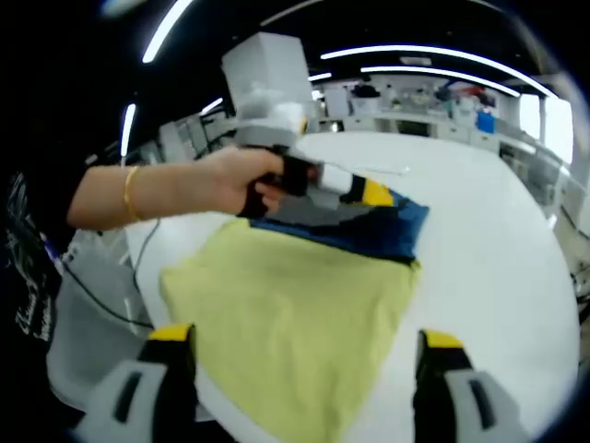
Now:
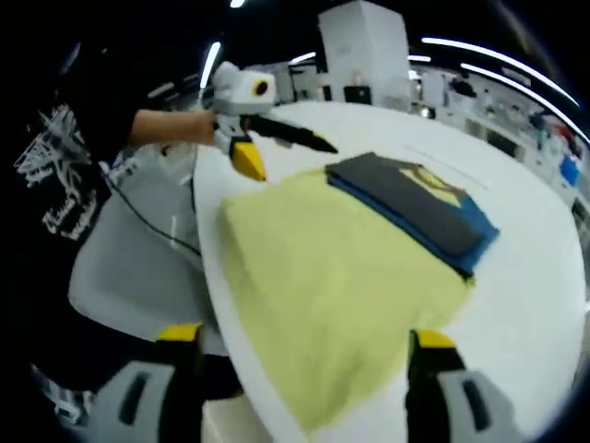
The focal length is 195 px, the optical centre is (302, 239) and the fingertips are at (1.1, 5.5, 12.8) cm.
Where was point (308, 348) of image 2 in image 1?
[279, 382]
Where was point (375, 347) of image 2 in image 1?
[343, 362]
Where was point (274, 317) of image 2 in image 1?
[238, 365]
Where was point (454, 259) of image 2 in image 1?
[390, 252]
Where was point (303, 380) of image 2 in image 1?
[289, 414]
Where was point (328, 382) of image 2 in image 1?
[315, 406]
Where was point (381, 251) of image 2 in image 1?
[316, 273]
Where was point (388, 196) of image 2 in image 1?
[309, 220]
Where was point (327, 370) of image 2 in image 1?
[309, 395]
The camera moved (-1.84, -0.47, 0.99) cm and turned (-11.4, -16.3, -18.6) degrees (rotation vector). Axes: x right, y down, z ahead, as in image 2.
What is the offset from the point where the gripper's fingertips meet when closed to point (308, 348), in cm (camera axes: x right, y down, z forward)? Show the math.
Same point in image 1: (279, 382)
Lens distortion: too large to triangulate
Depth ≈ 16.2 cm
Right of the camera ≈ 0.6 cm
Down from the camera ≈ 10.2 cm
Offset = (right, down, depth) - fingertips = (0.6, 10.2, 16.2) - (1.1, 5.5, 12.8) = (-0.5, 4.7, 3.4) cm
Between the fingers? no
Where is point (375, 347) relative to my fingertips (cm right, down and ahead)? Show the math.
Same point in image 1: (343, 362)
Lens distortion: too large to triangulate
Depth ≈ 15.0 cm
Right of the camera ≈ 6.7 cm
Down from the camera ≈ 9.9 cm
Offset = (right, down, depth) - fingertips = (6.7, 9.9, 15.0) - (1.1, 5.5, 12.8) = (5.6, 4.4, 2.2) cm
Between the fingers? no
